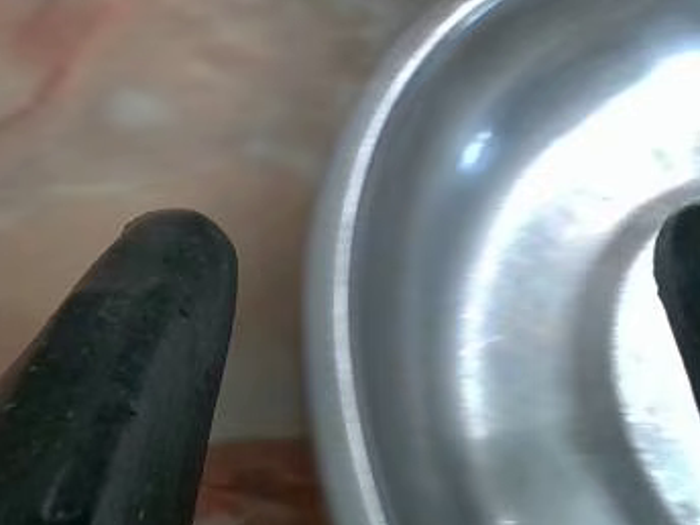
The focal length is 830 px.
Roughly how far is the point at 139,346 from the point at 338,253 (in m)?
0.05

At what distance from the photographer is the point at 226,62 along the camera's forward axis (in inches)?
7.06

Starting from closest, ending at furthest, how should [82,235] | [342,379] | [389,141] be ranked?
1. [342,379]
2. [389,141]
3. [82,235]

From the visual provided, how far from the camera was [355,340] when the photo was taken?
111 mm

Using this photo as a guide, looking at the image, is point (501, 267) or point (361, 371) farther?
point (501, 267)

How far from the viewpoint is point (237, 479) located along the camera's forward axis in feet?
0.43

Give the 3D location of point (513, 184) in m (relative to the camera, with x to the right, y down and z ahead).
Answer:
(0.031, -0.015, 0.152)

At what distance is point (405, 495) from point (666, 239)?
1.88 inches

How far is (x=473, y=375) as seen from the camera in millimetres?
133

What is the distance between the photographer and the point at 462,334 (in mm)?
135

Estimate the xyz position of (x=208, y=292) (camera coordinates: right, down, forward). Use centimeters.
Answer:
(-1.5, 0.3, 8.9)

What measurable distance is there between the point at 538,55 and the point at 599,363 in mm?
58

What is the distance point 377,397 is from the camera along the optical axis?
0.11m

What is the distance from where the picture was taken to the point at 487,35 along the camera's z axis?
0.14m

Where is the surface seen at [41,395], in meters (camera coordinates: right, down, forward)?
(-0.024, 0.010, 0.067)

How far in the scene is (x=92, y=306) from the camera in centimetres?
7.8

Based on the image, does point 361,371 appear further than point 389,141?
No

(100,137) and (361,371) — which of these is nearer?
(361,371)

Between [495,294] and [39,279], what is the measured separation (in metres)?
0.08

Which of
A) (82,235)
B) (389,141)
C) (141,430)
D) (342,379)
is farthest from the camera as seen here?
(82,235)

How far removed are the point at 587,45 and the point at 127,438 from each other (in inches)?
4.96

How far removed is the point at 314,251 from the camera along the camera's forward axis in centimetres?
12.2

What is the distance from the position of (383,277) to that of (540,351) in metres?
0.04
